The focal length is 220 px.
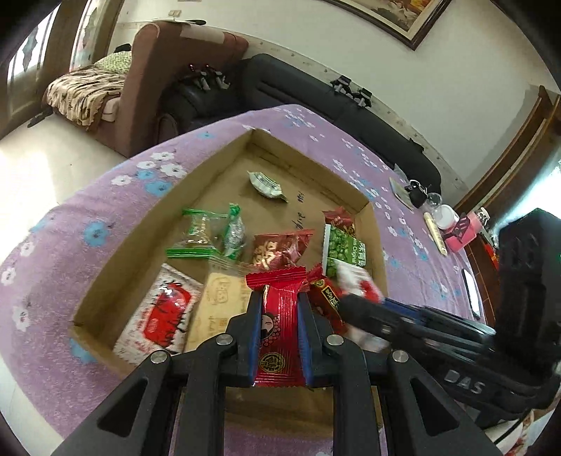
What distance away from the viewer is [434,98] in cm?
108.0

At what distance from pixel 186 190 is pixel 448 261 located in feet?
2.09

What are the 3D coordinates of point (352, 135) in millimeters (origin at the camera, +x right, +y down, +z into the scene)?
(524, -744, 1311)

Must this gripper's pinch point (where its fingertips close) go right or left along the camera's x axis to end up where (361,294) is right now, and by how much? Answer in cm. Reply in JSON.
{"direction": "right", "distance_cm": 5.6}

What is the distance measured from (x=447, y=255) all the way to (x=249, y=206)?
1.909 feet

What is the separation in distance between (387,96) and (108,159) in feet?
6.76

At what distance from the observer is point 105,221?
0.13m

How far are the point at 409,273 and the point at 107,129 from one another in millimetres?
1661

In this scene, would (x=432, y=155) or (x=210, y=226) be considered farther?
(x=432, y=155)

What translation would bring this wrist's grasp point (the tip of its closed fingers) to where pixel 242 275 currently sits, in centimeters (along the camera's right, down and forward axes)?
(-2.3, -1.3, 1.2)

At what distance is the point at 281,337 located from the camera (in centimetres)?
9.8

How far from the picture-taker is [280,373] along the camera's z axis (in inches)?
3.39

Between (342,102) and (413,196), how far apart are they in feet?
3.46

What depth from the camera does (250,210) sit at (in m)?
0.22

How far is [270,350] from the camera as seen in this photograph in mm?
94

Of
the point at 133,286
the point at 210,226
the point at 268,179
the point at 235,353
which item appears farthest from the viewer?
the point at 268,179

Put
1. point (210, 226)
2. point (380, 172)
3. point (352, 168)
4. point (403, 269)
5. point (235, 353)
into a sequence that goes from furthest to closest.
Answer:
point (380, 172) > point (352, 168) > point (403, 269) > point (210, 226) > point (235, 353)

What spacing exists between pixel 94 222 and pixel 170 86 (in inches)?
50.06

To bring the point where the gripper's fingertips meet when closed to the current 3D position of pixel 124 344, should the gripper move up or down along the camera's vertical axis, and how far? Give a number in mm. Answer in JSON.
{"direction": "down", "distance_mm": 25}

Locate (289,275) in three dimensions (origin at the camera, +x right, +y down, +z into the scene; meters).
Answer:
(0.007, 0.019, 0.122)

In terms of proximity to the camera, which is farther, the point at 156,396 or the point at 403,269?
the point at 403,269

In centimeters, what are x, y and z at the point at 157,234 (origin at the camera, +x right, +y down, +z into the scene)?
(-8.7, -0.5, 13.9)

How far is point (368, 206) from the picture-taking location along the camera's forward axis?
0.30 meters

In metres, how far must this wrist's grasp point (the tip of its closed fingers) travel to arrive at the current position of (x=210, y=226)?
0.07

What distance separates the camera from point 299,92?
1233 millimetres

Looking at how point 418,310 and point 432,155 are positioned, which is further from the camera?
point 432,155

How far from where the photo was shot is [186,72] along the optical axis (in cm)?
88.0
